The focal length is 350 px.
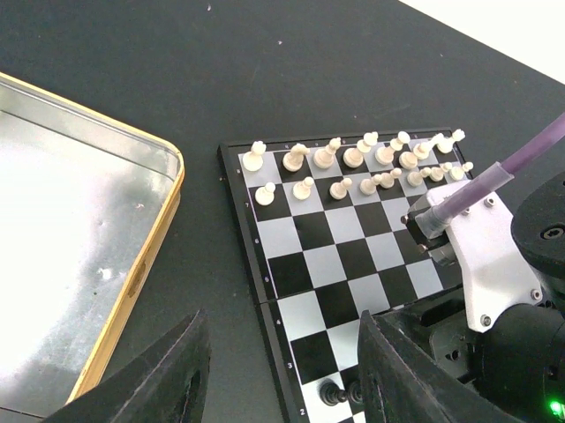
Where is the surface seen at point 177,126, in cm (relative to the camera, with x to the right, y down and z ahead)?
(-9.6, -7.9, 31.1)

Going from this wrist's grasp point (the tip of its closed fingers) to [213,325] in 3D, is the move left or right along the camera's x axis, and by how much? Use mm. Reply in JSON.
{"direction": "left", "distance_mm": 53}

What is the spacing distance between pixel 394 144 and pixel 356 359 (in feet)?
0.647

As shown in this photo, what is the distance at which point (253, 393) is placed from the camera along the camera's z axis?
25.0 cm

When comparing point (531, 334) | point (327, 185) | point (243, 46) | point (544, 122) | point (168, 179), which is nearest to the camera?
point (531, 334)

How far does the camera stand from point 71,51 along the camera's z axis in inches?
12.03

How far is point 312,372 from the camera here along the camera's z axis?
0.253 meters

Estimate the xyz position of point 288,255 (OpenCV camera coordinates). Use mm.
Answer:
(4, 33, 282)

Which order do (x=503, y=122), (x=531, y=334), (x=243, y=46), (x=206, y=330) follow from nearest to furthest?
(x=206, y=330) → (x=531, y=334) → (x=243, y=46) → (x=503, y=122)

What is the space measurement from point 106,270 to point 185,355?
20.3 cm

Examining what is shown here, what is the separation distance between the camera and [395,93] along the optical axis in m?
0.422

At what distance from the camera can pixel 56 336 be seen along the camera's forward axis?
0.733 feet

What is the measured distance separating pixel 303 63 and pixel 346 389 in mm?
331

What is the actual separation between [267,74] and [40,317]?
29.6 cm

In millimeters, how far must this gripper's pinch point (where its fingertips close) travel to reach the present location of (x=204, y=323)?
23

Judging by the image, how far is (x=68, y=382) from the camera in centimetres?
21.6

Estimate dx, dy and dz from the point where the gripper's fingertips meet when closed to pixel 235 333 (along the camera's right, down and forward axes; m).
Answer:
(-0.037, 0.057, 0.166)

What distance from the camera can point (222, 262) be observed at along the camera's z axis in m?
0.278

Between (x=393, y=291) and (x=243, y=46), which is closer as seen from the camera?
(x=393, y=291)

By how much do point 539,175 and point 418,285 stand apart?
0.938 ft

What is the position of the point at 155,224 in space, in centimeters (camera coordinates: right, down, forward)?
(-8.0, 0.6, 21.7)

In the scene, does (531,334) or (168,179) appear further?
(168,179)

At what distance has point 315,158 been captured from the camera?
0.319m

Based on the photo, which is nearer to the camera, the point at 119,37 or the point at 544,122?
the point at 119,37

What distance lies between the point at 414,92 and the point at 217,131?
0.867 ft

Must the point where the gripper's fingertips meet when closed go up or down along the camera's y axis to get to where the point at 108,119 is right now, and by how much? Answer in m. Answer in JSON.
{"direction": "up", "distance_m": 0.098}

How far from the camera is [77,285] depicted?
237 millimetres
